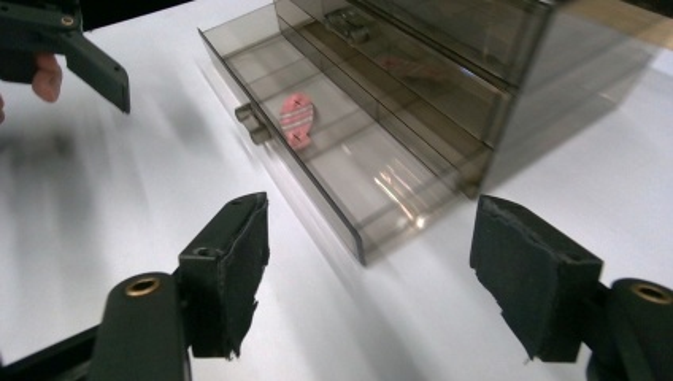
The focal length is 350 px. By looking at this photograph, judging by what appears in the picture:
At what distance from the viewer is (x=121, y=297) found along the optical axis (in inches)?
2.38

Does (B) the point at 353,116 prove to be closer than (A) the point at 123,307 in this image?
No

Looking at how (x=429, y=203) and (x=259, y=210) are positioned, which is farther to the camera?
(x=429, y=203)

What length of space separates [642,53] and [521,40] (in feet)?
0.372

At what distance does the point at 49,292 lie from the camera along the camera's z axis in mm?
179

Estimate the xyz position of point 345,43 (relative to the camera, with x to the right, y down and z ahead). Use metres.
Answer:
(0.006, -0.097, 0.229)

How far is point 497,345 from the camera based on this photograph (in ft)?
0.469

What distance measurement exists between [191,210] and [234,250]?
14.8 centimetres

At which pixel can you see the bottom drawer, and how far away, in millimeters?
[334,169], 210 millimeters

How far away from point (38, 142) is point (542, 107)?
1.080 ft

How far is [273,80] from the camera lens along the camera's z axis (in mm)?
269

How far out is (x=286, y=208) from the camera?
19.6 cm

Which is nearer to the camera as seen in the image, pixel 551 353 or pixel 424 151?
pixel 551 353

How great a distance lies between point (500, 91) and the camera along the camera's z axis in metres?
0.140

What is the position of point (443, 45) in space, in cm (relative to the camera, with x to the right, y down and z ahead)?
(4.9, -6.5, 15.5)

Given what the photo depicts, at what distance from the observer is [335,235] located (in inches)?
7.20

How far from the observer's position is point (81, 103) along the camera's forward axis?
0.279 meters
